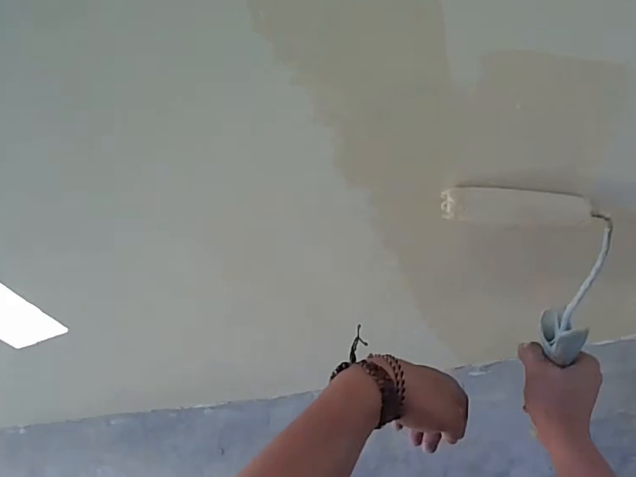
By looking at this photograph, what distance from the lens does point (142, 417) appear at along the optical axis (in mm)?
855

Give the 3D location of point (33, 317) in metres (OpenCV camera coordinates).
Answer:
(-0.373, 0.082, 0.591)

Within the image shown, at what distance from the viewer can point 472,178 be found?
0.358m

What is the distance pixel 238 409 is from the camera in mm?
782

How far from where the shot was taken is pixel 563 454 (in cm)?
36.6

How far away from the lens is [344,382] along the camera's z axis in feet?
1.183

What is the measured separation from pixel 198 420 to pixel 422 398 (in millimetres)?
537

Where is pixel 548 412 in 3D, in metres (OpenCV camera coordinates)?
(0.186, 0.145, 0.384)

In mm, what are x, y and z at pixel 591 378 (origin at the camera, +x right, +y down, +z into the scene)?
(236, 124, 402)

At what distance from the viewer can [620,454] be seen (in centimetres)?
52.8

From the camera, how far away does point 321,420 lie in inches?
13.24

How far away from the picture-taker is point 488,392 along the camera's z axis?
640 millimetres

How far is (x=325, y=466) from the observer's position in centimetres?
32.4
